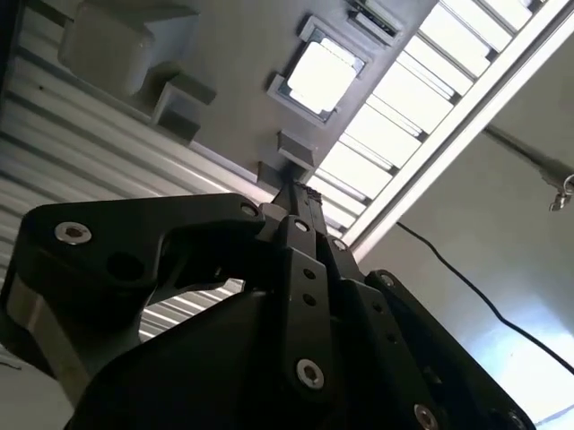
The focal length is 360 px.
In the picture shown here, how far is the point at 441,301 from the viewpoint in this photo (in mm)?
1522

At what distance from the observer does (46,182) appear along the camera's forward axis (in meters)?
0.334

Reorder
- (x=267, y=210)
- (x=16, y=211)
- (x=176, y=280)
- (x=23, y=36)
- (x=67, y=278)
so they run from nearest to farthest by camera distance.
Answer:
(x=67, y=278) < (x=176, y=280) < (x=267, y=210) < (x=23, y=36) < (x=16, y=211)

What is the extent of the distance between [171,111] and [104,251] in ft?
0.806

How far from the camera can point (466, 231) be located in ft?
4.346

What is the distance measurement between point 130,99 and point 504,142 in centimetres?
54.4

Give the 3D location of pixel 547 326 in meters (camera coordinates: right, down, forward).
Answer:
(1.203, 0.517, 1.617)

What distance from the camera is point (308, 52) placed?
0.260m

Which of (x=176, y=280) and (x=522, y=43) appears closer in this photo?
(x=176, y=280)

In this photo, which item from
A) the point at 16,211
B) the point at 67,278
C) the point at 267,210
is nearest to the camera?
the point at 67,278

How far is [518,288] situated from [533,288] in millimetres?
61

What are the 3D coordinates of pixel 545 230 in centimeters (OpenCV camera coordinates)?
(98.1, 6.1, 132.8)

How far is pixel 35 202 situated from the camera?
345 mm

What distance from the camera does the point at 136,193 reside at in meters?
0.343

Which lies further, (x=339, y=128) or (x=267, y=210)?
(x=339, y=128)

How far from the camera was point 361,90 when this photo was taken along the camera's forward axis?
0.287m

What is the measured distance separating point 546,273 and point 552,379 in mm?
819

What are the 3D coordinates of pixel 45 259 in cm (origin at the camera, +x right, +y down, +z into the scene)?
(-4.4, 0.8, 6.4)

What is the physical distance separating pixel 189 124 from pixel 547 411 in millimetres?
2665

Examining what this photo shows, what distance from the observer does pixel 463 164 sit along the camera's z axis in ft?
3.853

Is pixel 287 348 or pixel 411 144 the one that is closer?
pixel 287 348

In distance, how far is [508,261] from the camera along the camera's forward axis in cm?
140.7

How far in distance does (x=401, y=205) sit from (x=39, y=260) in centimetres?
33.0
